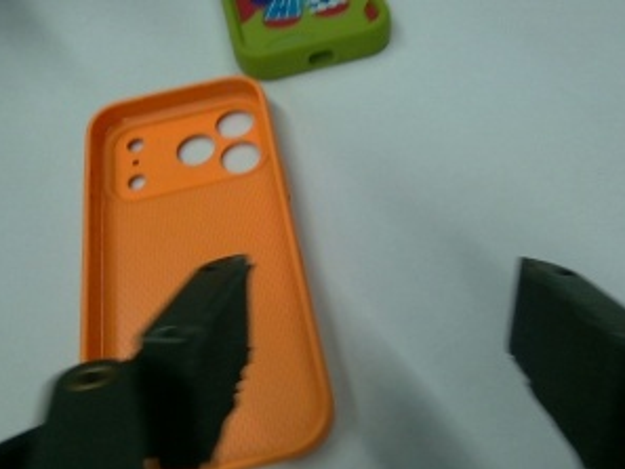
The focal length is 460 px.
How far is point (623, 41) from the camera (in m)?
0.204
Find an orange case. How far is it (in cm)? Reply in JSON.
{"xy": [205, 213], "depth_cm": 17.7}
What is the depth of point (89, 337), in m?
0.152
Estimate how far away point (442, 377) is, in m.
0.142
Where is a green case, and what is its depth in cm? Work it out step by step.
Location: (295, 36)
Endpoints: (232, 39), (388, 39)
Apparent span = 388 - 232 = 156 px
Physical span: about 7.2 cm
Distance from the camera = focal length * physical span / apparent span = 460 * 7.2 / 156 = 21.2 cm
